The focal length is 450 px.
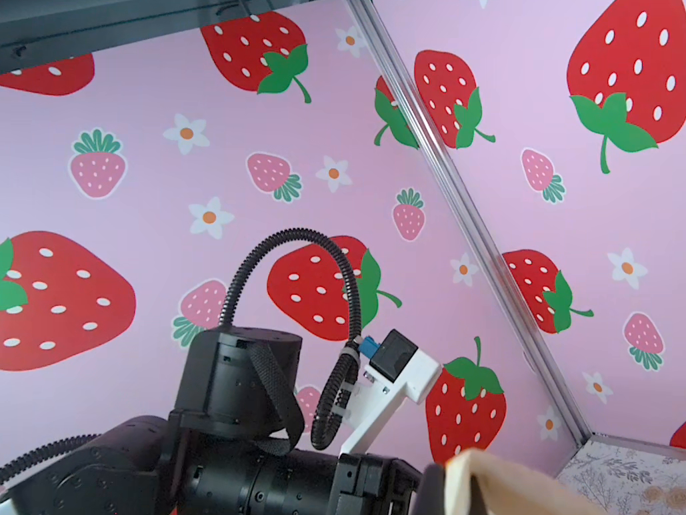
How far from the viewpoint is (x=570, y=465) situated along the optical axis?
748mm

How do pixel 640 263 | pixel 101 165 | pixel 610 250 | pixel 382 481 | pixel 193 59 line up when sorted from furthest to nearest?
pixel 193 59
pixel 101 165
pixel 610 250
pixel 640 263
pixel 382 481

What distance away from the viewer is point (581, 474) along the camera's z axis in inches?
27.92

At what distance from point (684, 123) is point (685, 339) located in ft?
0.973

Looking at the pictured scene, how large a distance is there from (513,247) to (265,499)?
2.101 feet

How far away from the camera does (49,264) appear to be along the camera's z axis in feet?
2.375

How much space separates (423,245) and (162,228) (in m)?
0.428

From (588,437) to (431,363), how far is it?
2.295ft

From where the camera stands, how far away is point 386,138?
0.872 metres

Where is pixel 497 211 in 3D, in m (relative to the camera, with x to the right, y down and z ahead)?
(0.296, -0.082, 0.804)

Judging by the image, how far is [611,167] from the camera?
1.793ft

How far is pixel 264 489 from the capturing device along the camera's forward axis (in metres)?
0.312

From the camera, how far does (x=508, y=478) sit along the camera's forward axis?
8.3cm

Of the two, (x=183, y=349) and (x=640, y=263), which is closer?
(x=640, y=263)

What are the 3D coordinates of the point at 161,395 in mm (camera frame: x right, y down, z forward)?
(-239, 179, 722)

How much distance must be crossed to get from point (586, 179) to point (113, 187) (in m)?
0.698

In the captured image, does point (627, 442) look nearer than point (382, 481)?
No

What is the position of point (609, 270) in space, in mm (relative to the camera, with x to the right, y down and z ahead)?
(415, 20, 622)

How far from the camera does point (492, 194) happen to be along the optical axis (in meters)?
0.797

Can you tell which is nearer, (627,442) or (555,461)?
(627,442)

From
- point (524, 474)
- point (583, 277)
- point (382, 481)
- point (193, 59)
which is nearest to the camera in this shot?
point (524, 474)

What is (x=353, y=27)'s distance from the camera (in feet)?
2.956

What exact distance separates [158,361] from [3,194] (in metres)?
0.289
